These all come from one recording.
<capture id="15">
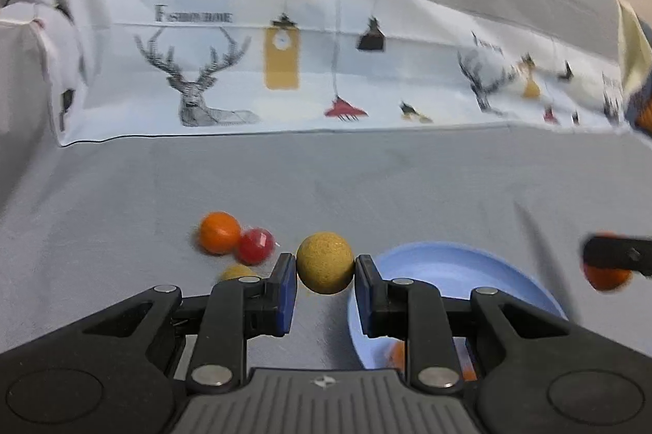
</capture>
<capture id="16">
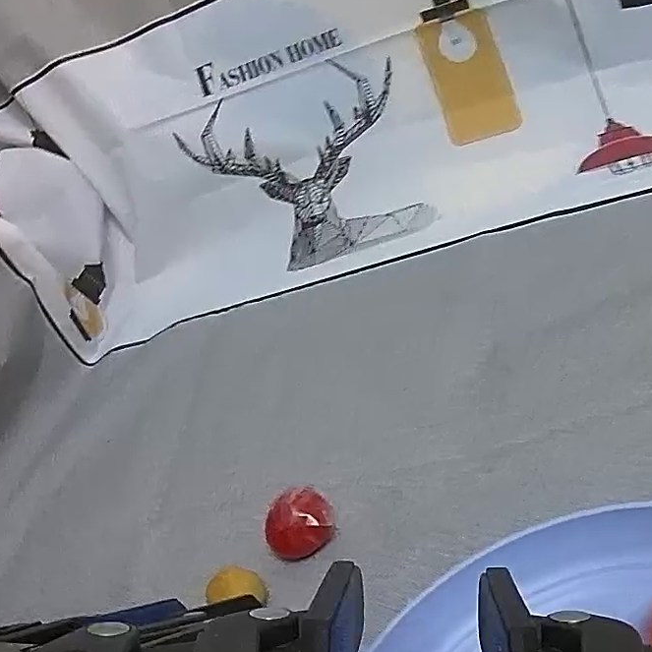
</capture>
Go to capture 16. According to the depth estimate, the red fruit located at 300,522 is 325 millimetres from the camera.
